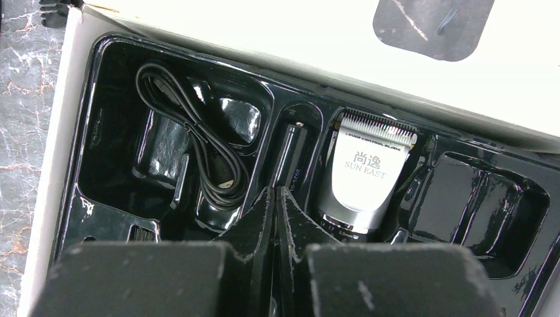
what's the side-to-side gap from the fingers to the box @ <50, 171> 12.8 cm to the left
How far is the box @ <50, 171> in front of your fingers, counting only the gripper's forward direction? 1.5 cm
